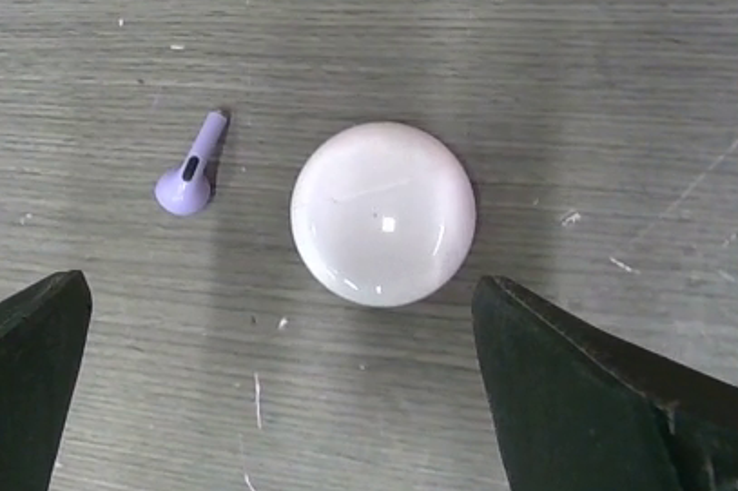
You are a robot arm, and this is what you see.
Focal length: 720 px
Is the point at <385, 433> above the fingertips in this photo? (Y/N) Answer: N
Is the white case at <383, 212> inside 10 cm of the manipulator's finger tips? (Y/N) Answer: Y
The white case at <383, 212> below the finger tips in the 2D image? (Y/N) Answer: N
